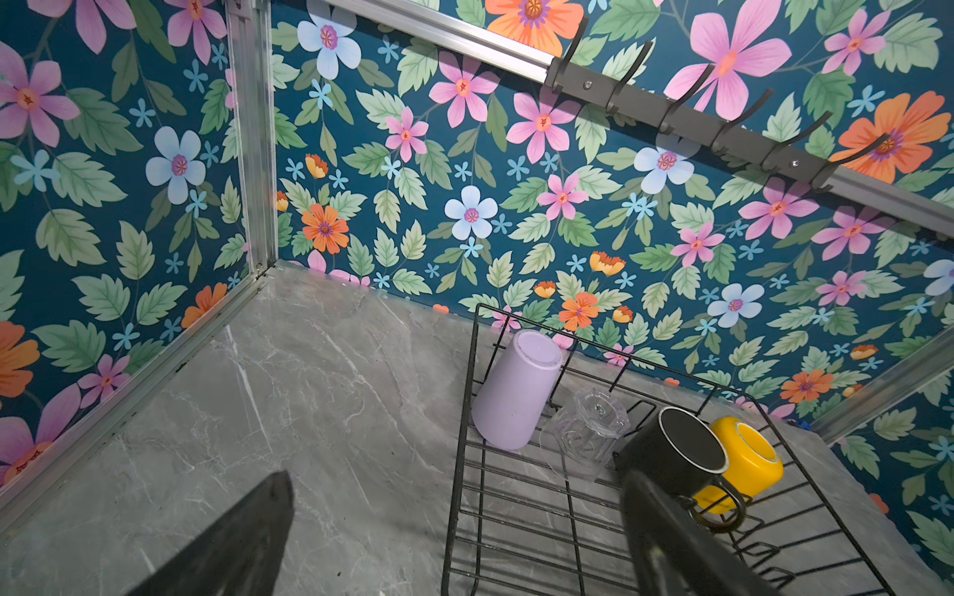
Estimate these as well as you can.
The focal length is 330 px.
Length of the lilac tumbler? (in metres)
0.15 m
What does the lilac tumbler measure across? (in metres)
0.07 m
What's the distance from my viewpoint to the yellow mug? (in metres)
0.39 m
